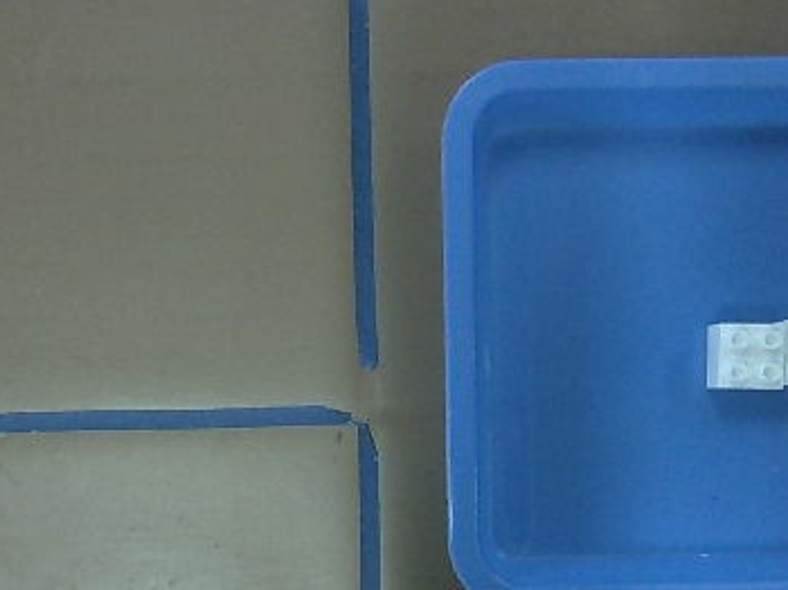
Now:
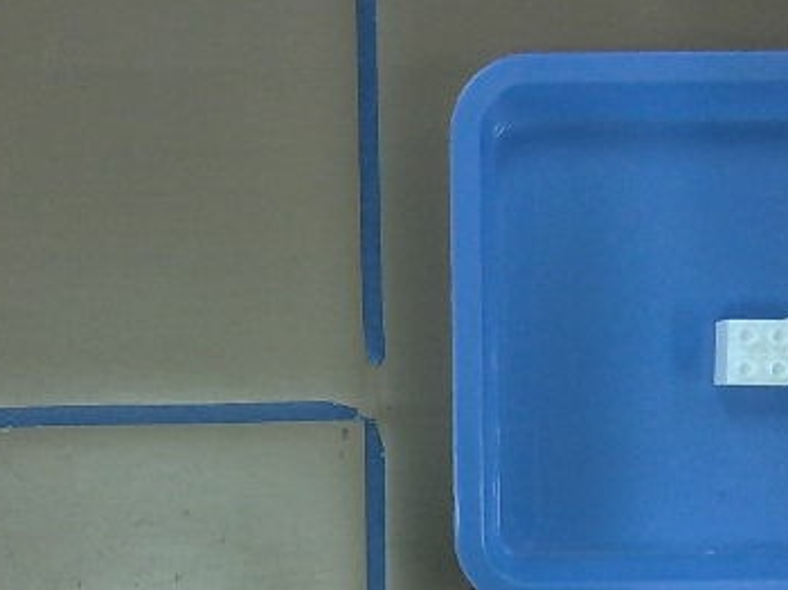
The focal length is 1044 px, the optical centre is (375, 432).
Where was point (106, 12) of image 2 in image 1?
[100, 19]
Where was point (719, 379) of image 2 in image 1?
[711, 383]
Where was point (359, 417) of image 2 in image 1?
[352, 422]
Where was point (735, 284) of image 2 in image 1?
[726, 288]
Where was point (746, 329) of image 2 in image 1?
[737, 333]
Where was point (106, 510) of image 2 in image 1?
[101, 515]
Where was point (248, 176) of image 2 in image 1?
[242, 182]
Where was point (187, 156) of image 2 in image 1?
[181, 162]
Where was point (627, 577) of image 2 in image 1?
[620, 580]
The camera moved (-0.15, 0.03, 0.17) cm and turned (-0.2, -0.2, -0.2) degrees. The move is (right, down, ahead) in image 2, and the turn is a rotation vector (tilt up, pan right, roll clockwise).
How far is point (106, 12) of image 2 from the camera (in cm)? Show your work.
Match in image 1: (100, 19)
Lens distortion: small
Corrected for the turn = (100, 19) rotated by (0.2, 0.2, 0.2) degrees = (105, 14)
Shift in y = 14 − 12 = 2 px, too small to triangulate
Depth by eye ≈ 52.4 cm
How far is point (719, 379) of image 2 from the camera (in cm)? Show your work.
Match in image 1: (711, 383)
Lens distortion: small
Corrected for the turn = (711, 383) rotated by (0.2, 0.2, 0.2) degrees = (715, 380)
Shift in x = 715 − 719 = -4 px, too small to triangulate
Depth by eye ≈ 51.7 cm
